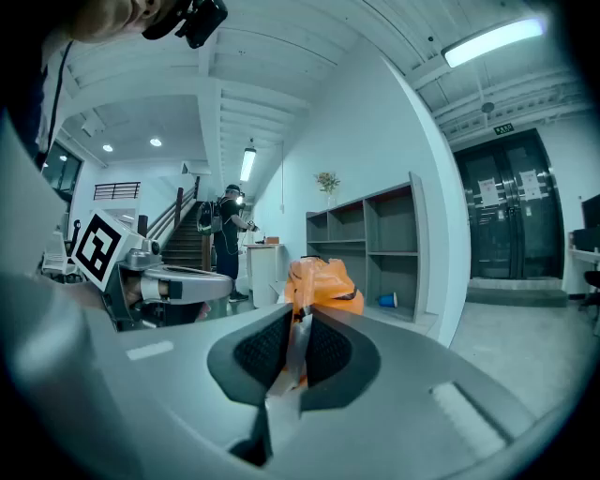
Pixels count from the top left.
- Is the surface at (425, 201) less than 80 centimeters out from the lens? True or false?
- true
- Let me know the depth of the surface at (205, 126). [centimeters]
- That's 143.9 centimeters.
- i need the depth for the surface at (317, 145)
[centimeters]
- 127.7 centimeters, roughly.
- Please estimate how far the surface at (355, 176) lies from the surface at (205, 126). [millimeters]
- Looks like 2097 millimeters.
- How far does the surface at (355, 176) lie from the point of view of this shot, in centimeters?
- 87.5 centimeters, roughly.
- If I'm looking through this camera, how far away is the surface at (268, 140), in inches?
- 86.5 inches or so.
